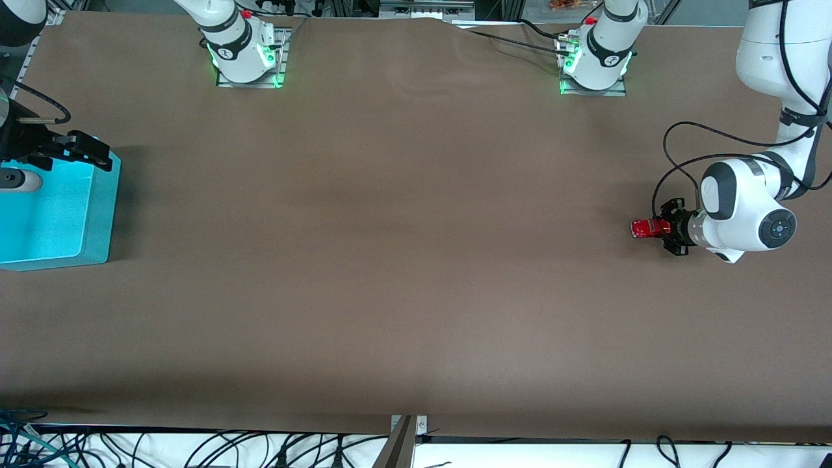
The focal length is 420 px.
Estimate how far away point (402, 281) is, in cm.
106.7
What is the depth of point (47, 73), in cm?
127.4
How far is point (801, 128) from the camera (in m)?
0.73
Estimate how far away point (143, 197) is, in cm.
114.0
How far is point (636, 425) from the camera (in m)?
0.96
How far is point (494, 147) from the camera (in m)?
1.19
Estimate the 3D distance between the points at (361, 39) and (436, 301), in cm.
82.5
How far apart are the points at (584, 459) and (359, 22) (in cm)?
133.5
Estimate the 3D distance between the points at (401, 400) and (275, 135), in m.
0.78
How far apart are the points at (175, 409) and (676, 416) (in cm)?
114.3
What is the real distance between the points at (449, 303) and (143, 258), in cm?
78.8
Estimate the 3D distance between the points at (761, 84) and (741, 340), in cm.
65.3
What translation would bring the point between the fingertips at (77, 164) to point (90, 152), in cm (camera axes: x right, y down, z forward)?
7.5, -0.6, -7.0
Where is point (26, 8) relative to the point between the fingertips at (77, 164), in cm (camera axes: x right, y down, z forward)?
14.1, -12.3, -24.4
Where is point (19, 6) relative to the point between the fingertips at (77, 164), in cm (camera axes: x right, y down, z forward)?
14.1, -12.1, -25.2
